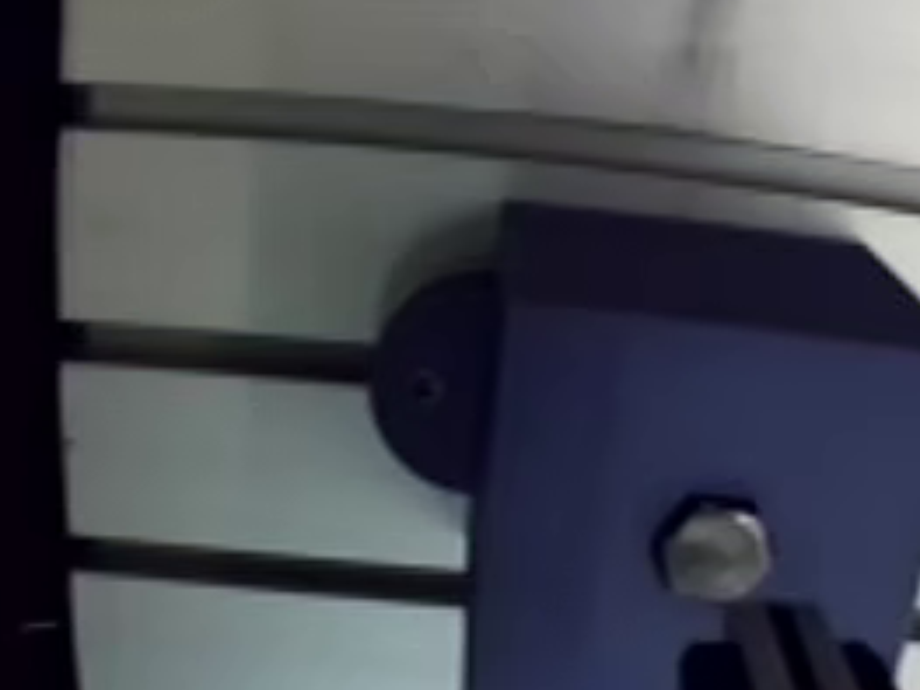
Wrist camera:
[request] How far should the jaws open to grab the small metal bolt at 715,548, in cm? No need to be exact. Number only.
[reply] 2
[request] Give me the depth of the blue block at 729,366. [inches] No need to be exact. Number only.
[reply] 8
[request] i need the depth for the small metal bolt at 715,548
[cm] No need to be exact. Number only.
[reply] 21
